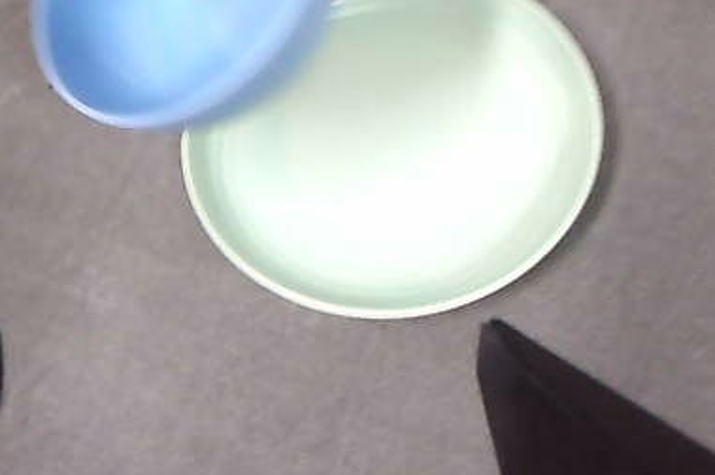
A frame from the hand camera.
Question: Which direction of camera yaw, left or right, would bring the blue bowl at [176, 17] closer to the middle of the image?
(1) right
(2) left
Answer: 2

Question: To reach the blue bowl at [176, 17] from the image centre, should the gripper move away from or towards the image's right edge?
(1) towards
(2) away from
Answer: 2

